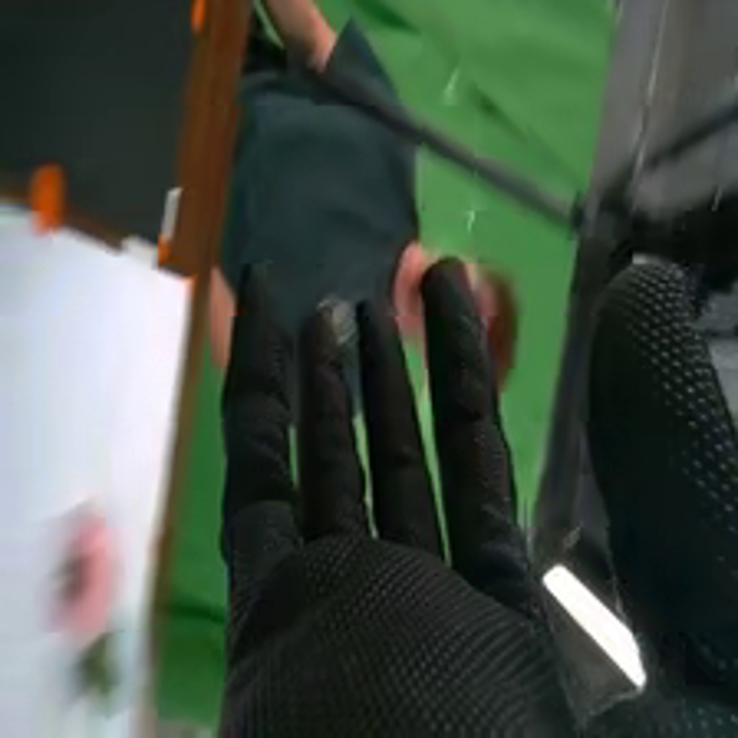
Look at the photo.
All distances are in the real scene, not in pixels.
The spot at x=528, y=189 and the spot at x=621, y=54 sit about 2.00 meters from each other.
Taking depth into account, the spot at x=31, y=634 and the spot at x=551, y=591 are 2.75 meters apart.
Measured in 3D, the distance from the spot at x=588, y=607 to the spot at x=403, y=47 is 2.05 meters.
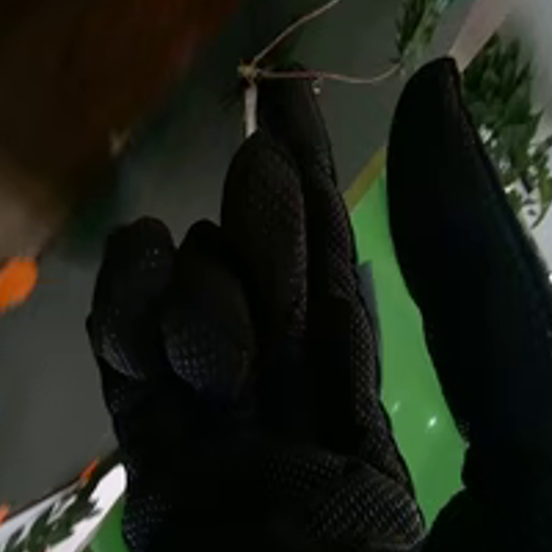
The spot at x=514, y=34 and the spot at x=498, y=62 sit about 0.14 meters from each other.
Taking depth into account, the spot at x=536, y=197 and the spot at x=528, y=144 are 0.30 meters apart.
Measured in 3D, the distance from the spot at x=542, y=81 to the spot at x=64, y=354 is 3.31 meters.
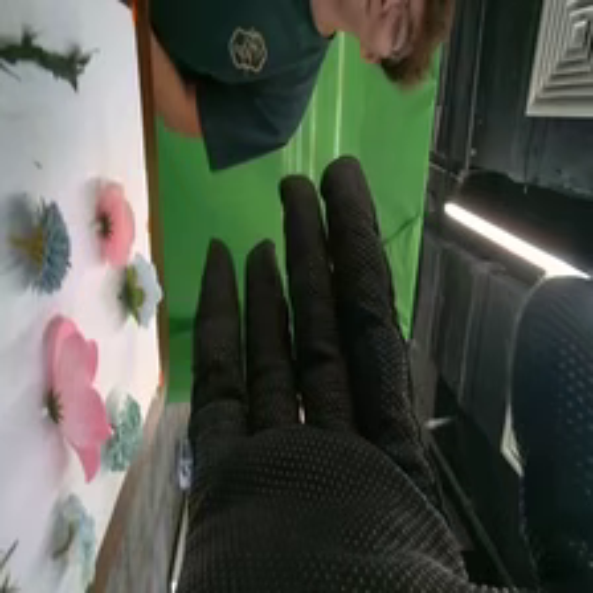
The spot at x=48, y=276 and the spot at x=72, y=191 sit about 0.07 meters from each other.
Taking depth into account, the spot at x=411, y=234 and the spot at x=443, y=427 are 1.85 meters apart.
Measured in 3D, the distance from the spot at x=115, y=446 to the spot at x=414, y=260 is 1.50 meters.
